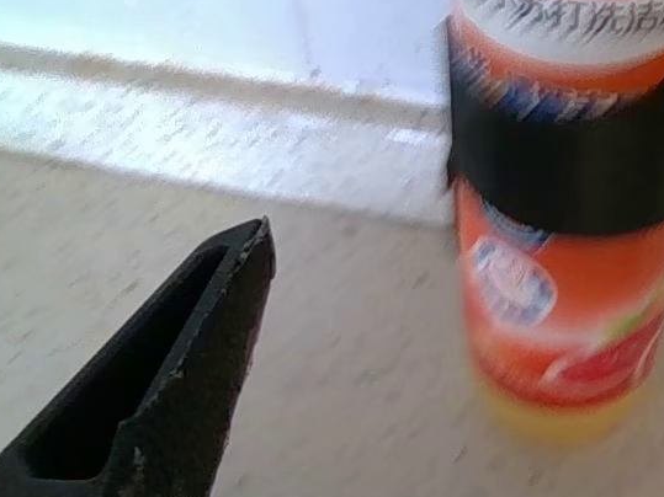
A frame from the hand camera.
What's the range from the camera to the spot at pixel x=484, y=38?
The depth is 13.5cm.
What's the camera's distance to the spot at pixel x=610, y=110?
I'd say 13.1cm.
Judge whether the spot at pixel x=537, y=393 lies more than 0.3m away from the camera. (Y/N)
N
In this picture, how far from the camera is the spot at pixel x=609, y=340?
Depth: 17.6cm.
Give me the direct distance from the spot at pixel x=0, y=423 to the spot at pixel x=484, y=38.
That's roughly 19.4cm.
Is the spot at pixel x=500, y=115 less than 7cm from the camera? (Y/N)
N
